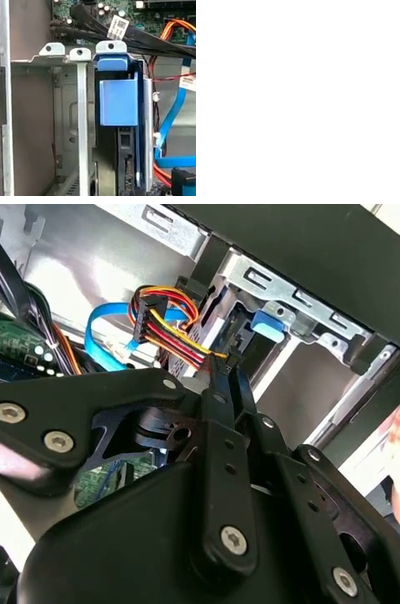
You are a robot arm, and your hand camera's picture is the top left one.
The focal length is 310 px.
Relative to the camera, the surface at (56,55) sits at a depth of 0.185 m.
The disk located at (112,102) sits 0.178 m from the camera.
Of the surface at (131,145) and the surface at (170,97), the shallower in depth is the surface at (131,145).
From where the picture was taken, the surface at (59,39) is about 0.319 m away.
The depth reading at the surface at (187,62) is 0.267 m.
